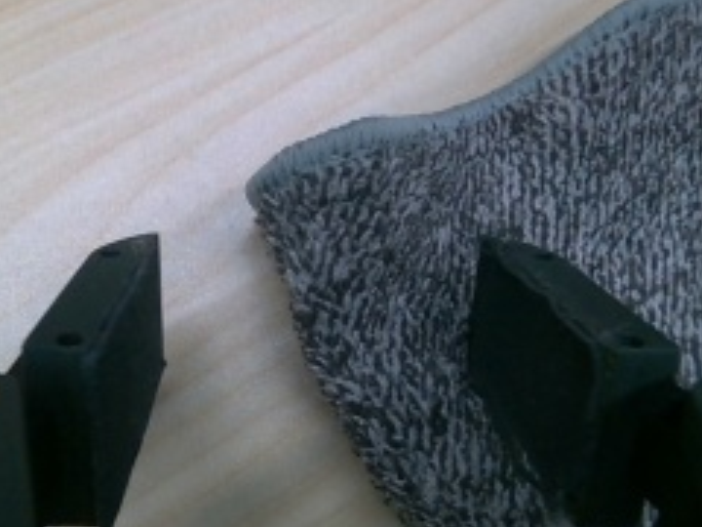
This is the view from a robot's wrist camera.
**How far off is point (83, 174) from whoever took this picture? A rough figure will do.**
Approximately 0.12m.

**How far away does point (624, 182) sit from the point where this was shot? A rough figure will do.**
Approximately 0.12m.

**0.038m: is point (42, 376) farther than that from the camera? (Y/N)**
Y.

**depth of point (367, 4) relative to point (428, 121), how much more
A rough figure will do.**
Approximately 0.04m.

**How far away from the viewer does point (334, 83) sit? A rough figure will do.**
Approximately 0.14m.

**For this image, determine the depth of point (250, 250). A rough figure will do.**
Approximately 0.12m.

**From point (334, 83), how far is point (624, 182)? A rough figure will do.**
Approximately 0.06m.

